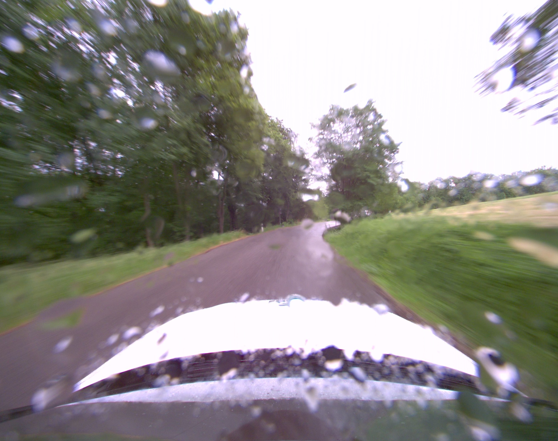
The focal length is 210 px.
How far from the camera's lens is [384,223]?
10.6 m

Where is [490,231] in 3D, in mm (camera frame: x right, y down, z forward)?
(5341, 282, 5215)

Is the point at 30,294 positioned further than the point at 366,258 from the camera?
No

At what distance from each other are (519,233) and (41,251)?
17.0 meters

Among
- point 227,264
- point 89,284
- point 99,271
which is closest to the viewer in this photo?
point 89,284

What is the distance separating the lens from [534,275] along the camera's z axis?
3.26 m

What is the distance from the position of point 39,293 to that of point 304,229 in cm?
2402

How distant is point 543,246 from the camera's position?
392 centimetres

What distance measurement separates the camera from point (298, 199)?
162 ft

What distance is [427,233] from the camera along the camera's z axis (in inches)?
240

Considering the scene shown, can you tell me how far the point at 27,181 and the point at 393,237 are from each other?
11433 millimetres

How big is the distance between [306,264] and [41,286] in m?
6.14

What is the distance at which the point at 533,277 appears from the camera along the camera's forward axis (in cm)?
321

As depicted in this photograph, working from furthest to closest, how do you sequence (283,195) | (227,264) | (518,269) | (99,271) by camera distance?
1. (283,195)
2. (227,264)
3. (99,271)
4. (518,269)

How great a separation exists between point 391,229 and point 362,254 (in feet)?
4.60

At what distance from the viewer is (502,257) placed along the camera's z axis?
4.08 metres

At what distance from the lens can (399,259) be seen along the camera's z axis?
6.11 metres

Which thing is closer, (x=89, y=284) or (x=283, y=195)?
(x=89, y=284)

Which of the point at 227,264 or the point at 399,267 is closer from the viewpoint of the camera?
the point at 399,267

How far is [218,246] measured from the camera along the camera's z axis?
12.0 m

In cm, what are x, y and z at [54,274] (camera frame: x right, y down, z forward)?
(-491, 115, 469)

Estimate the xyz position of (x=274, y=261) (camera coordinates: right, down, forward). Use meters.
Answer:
(-0.17, 1.46, 7.69)

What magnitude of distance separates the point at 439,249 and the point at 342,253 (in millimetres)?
4261
